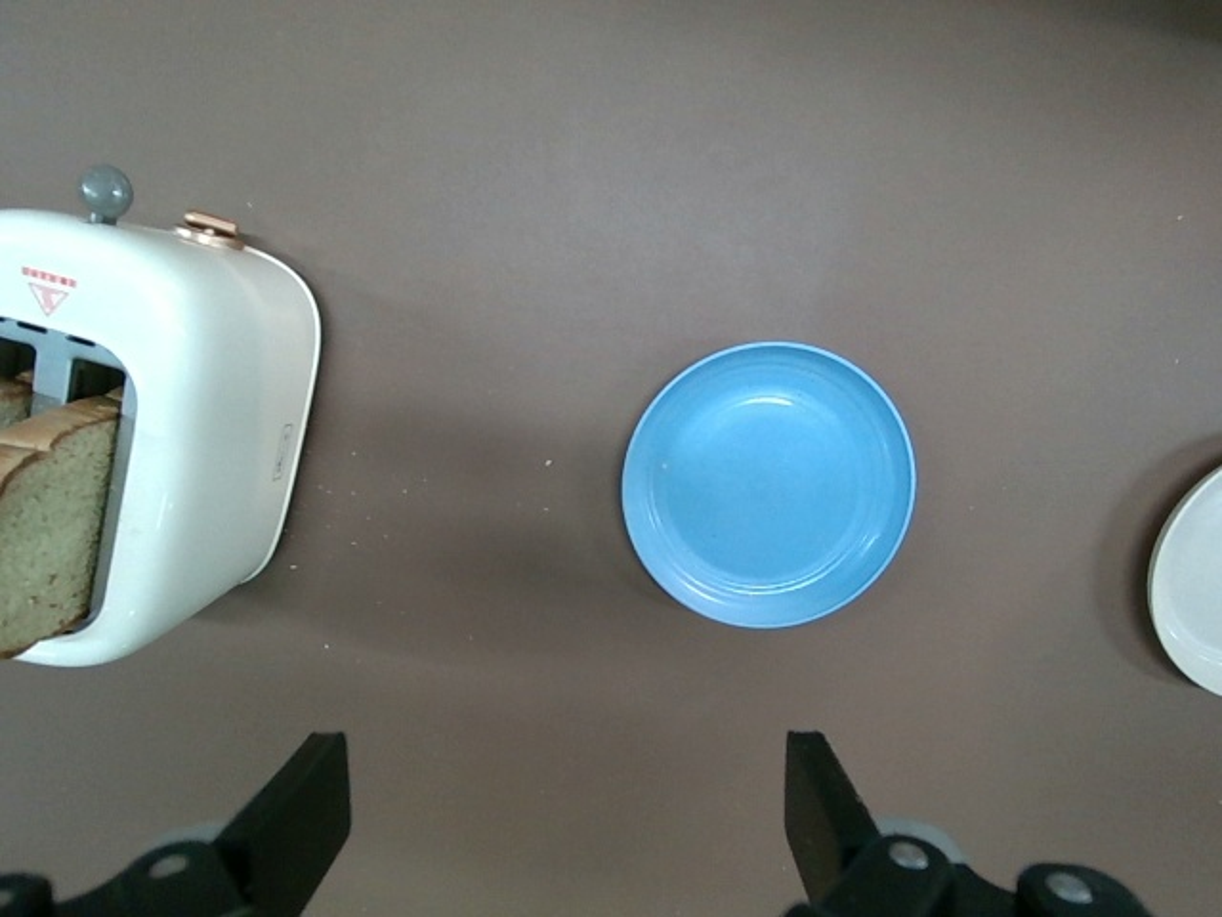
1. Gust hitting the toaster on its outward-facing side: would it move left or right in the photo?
right
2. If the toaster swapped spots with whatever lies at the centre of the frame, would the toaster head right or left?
right
